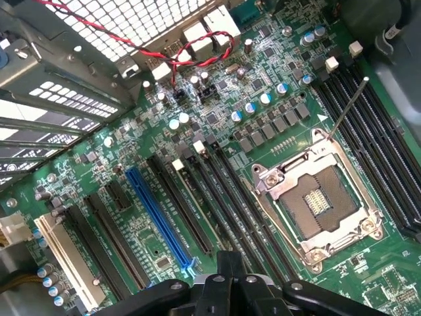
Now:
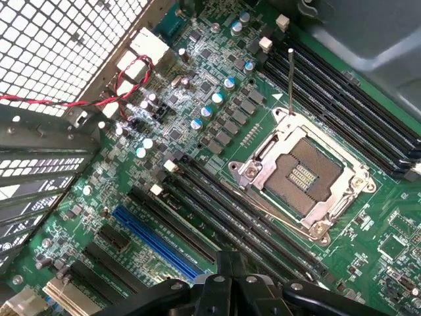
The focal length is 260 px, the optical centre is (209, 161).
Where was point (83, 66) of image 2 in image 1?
[155, 21]
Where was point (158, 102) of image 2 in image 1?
[206, 82]
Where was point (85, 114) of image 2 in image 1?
[135, 68]
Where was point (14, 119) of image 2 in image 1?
[75, 48]
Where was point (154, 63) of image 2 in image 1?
[221, 44]
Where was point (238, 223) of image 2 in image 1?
[241, 224]
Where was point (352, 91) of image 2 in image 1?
[394, 139]
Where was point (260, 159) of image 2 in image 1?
[284, 171]
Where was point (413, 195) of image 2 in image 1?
[414, 255]
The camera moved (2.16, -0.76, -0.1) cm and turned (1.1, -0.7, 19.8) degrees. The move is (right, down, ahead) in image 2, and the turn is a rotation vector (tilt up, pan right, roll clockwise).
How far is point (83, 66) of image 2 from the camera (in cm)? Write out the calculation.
In image 1: (155, 21)
Lens distortion: small
Corrected for the turn = (155, 21) rotated by (-1.1, 0.7, -19.8) degrees = (116, 53)
Disparity in x = 116 - 83 = 33 px
Pixels from centre = 116 - 209 = -93 px
Depth = (focal length · move right - pixels from centre · move ahead) / disparity = (260 · 2.16 - (-93) · (-0.1)) / 33 = (561.6 - 9.3) / 33 = 552.3 / 33 = 16.7 cm
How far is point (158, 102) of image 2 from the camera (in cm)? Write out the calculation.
In image 1: (206, 82)
Lens distortion: small
Corrected for the turn = (206, 82) rotated by (-1.1, 0.7, -19.8) degrees = (184, 92)
Disparity in x = 184 - 158 = 26 px
Pixels from centre = 184 - 209 = -25 px
Depth = (focal length · move right - pixels from centre · move ahead) / disparity = (260 · 2.16 - (-25) · (-0.1)) / 26 = (561.6 - 2.5) / 26 = 559.1 / 26 = 21.5 cm
